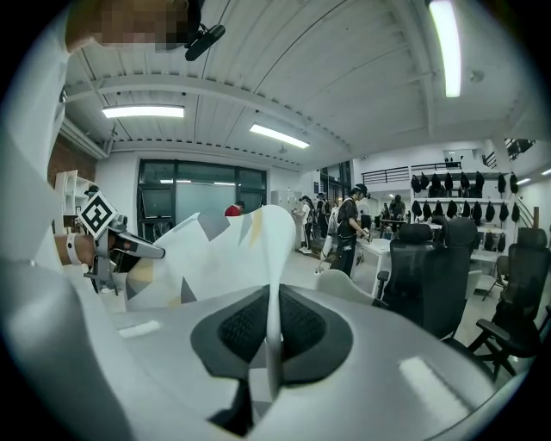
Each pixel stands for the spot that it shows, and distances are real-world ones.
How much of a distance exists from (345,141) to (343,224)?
220.5 cm

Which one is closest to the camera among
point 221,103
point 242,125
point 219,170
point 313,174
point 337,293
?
point 337,293

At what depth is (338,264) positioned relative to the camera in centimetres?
172.9

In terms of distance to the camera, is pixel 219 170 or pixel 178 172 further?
pixel 219 170

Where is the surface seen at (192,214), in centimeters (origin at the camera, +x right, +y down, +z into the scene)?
(-209.4, -13.4, 297.6)

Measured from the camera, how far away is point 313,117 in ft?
6.218

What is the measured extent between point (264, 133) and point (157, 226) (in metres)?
3.178

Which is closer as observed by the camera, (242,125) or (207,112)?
(207,112)

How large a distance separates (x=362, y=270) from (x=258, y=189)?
137.03 inches

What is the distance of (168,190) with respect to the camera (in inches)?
103.22

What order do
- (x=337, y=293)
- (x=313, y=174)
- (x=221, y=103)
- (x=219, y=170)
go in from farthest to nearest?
(x=313, y=174) > (x=219, y=170) > (x=221, y=103) > (x=337, y=293)

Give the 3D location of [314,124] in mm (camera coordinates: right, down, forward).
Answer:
(732, -1761, 2053)

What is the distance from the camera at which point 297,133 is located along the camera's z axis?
243.8 cm

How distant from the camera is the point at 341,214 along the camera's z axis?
67.15 inches

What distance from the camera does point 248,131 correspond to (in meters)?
2.337

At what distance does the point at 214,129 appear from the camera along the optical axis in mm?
2157

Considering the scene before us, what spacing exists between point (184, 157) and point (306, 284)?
3.836m

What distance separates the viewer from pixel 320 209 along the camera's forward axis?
4.002 meters

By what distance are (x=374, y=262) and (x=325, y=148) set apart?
122.45 inches

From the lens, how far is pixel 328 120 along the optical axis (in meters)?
1.927

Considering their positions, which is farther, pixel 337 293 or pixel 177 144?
pixel 177 144

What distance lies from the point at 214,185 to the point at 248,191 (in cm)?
97.9

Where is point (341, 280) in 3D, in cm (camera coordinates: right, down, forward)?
(45.5, 42.0, 79.3)
